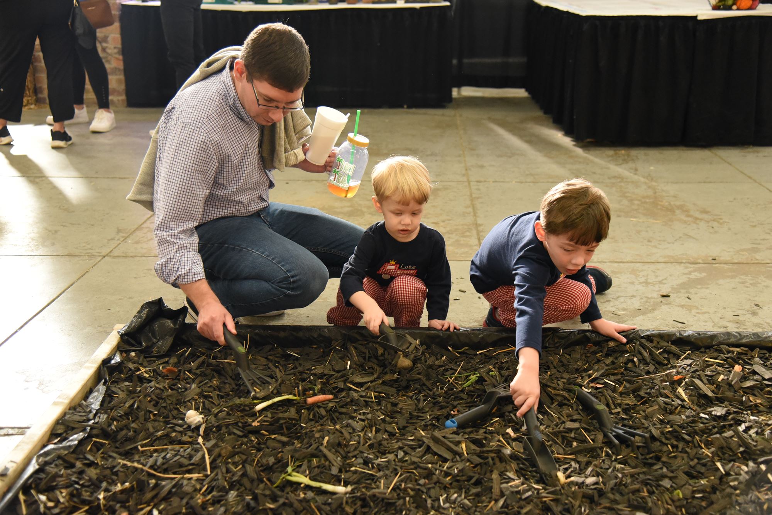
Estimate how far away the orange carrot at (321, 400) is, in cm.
199.2
